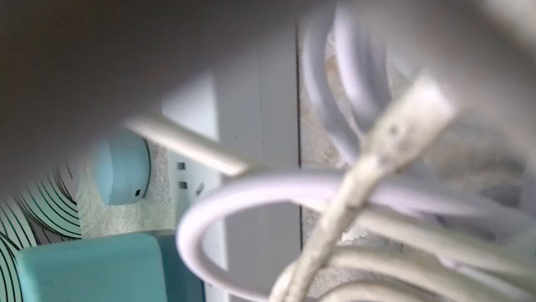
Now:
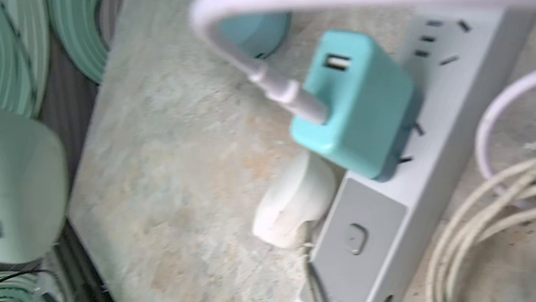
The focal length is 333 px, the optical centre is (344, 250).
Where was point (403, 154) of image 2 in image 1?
out of view
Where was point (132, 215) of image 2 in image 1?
out of view
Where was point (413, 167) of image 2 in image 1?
out of view
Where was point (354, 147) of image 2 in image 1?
out of view
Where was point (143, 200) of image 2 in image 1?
out of view
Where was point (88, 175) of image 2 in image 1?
out of view
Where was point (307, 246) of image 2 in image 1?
out of view
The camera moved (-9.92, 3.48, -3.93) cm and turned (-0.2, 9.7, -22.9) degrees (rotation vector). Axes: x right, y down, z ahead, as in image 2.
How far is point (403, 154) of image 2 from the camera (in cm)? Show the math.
Same point in image 1: out of view, so can't triangulate
Estimated depth ~ 15.0 cm
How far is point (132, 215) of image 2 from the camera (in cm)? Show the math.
Same point in image 1: out of view, so can't triangulate
Estimated depth ~ 37.1 cm
